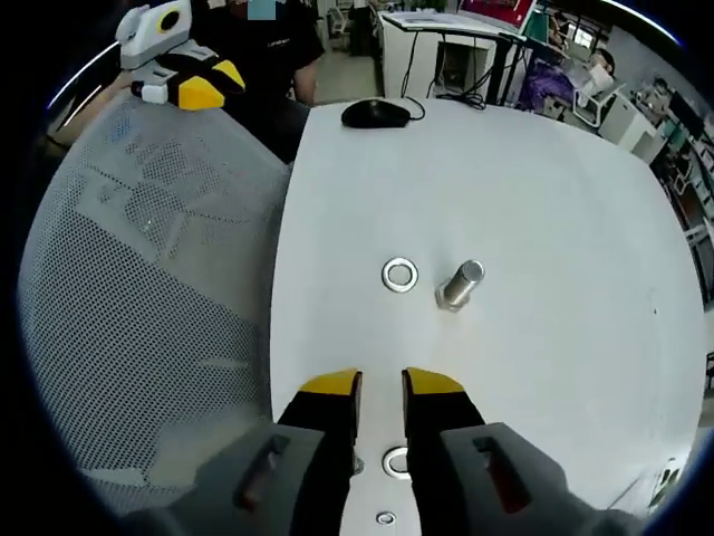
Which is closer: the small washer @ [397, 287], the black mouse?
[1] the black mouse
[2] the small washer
2
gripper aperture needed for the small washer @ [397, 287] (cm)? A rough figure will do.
4 centimetres
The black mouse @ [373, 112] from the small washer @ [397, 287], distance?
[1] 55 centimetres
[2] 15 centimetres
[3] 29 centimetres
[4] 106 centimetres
3
